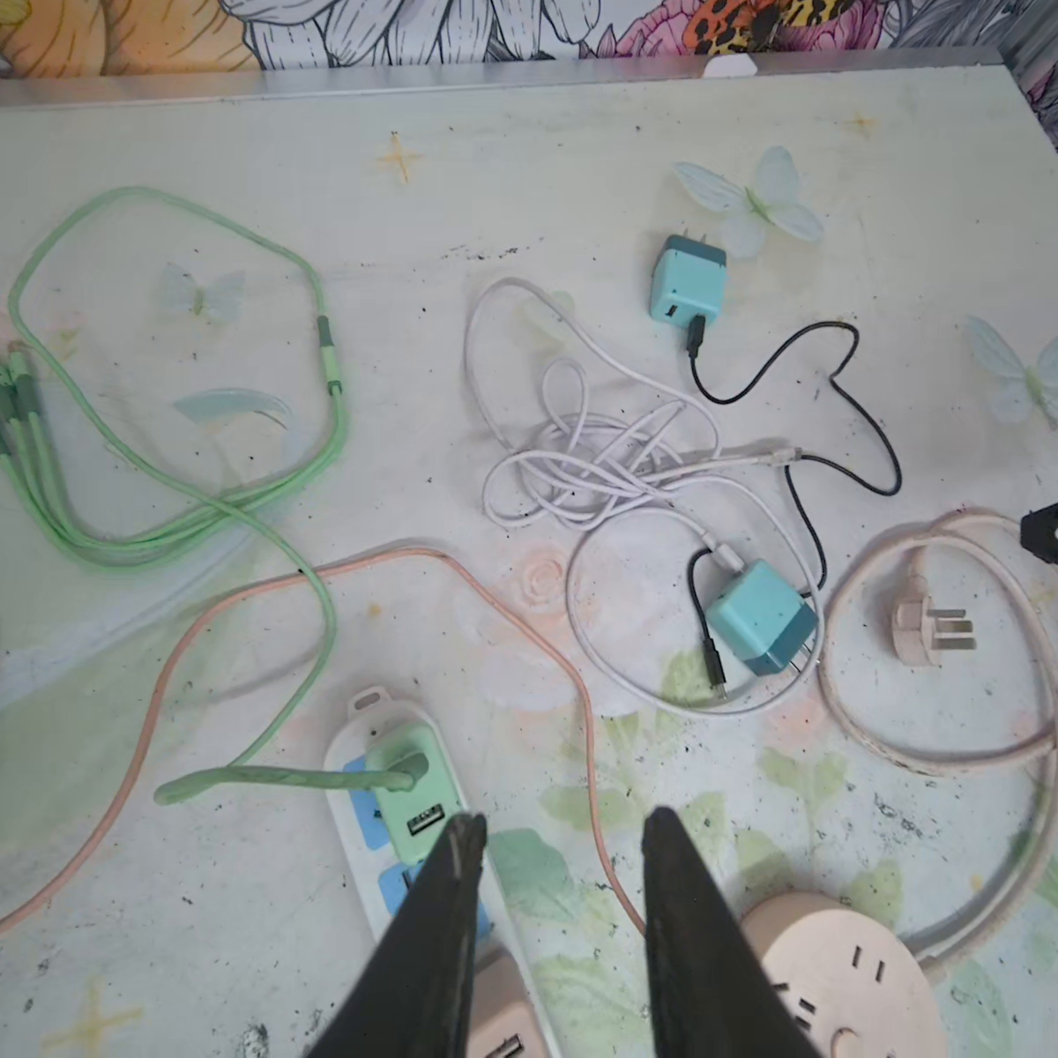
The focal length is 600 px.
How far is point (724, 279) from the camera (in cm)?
37.3
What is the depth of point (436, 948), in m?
0.067
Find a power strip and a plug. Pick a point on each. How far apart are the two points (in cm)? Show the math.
Power strip: pixel (841, 967), depth ≈ 26.8 cm
Plug: pixel (929, 629), depth ≈ 33.1 cm
Gap in the image plane ≈ 15.2 cm
Depth gap = 33.1 − 26.8 = 6.3 cm
Total distance = √(gap in the image plane² + depth gap²) = √(15.2² + 6.3²) = 16.5 cm
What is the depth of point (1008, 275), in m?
0.474
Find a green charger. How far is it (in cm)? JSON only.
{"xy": [418, 809], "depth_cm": 20.7}
